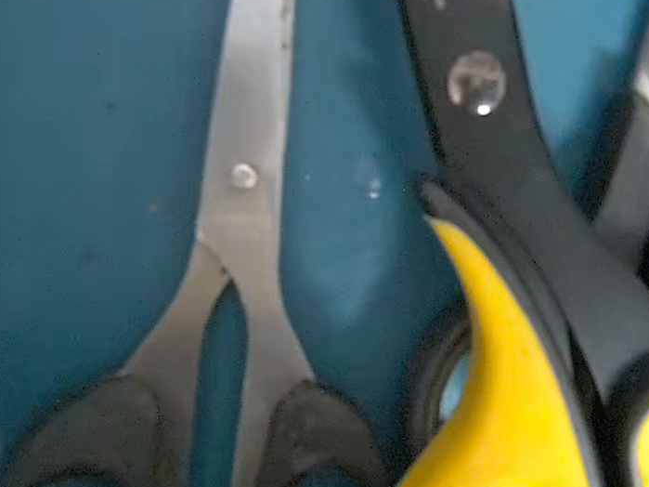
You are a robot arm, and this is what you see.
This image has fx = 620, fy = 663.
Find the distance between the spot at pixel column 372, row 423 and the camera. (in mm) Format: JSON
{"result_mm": 112}
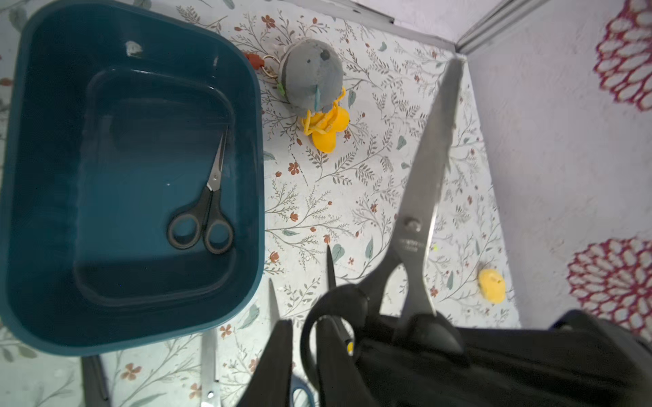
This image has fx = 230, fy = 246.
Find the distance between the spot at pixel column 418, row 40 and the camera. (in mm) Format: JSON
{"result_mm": 439}
